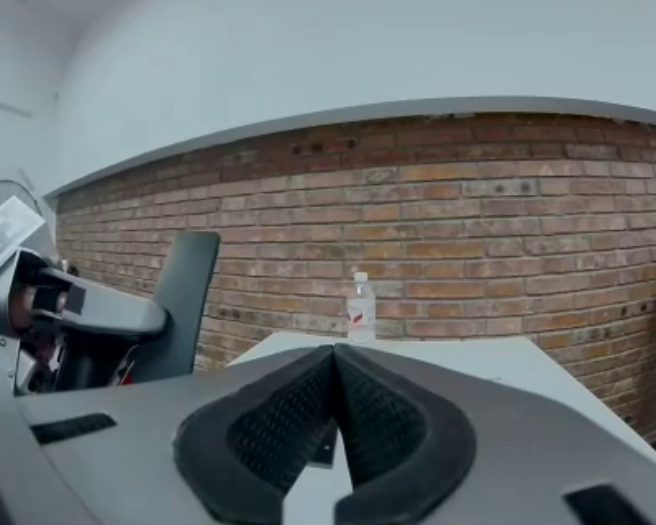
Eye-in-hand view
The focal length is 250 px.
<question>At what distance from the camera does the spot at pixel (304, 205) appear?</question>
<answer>80.5cm</answer>
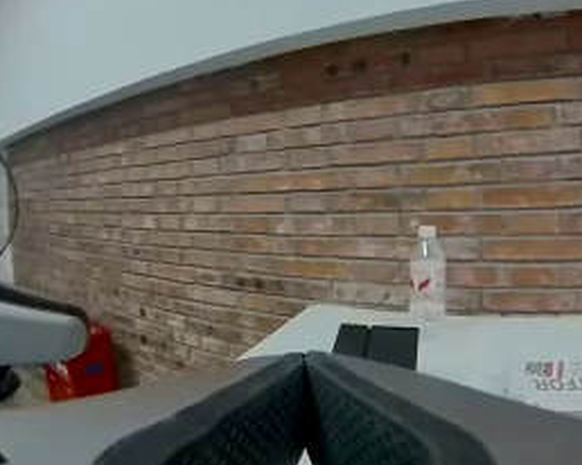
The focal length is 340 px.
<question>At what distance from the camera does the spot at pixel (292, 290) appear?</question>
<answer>96.4cm</answer>
